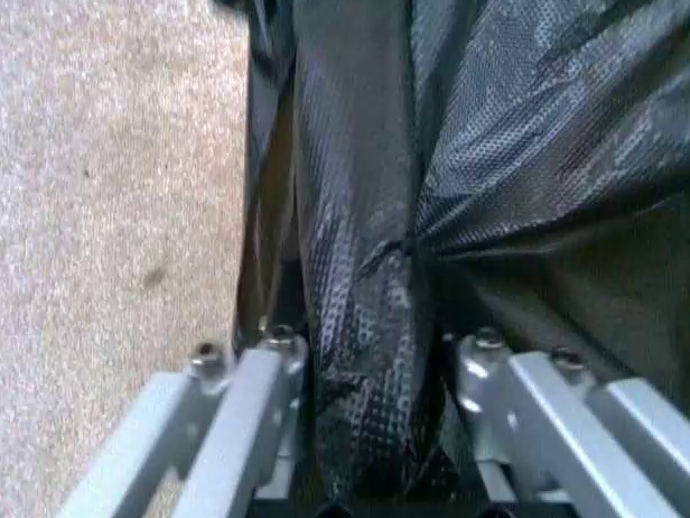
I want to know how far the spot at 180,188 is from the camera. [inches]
Approximately 13.6in
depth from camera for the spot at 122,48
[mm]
Approximately 366mm
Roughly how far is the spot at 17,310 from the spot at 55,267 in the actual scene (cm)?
Approximately 3.6cm
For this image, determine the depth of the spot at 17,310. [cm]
Approximately 29.4cm
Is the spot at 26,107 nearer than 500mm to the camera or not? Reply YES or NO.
YES
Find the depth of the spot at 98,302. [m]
Approximately 0.308m
